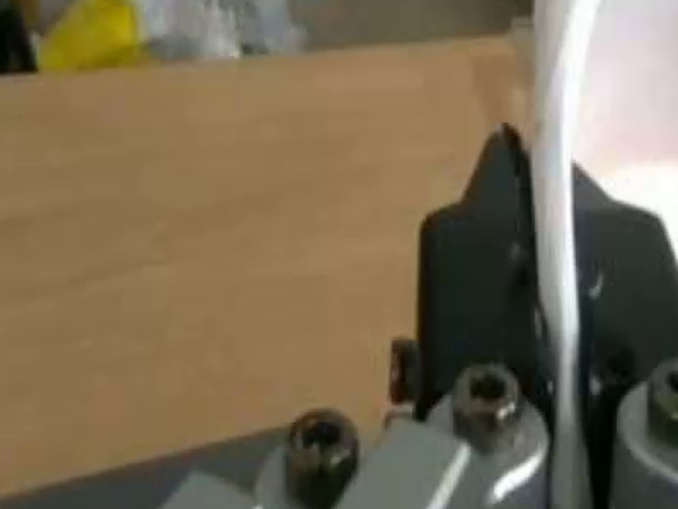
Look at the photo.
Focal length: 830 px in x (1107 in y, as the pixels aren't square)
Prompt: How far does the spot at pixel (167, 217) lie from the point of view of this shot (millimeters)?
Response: Estimated at 624mm.

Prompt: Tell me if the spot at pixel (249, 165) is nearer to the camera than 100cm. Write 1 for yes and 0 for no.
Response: 1

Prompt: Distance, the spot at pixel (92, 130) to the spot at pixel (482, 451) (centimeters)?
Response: Approximately 59.8cm.

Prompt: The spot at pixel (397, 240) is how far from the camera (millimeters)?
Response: Close to 647mm.

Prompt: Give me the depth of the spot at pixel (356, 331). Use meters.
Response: Roughly 0.600m.

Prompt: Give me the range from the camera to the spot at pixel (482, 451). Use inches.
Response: About 3.8in from the camera.

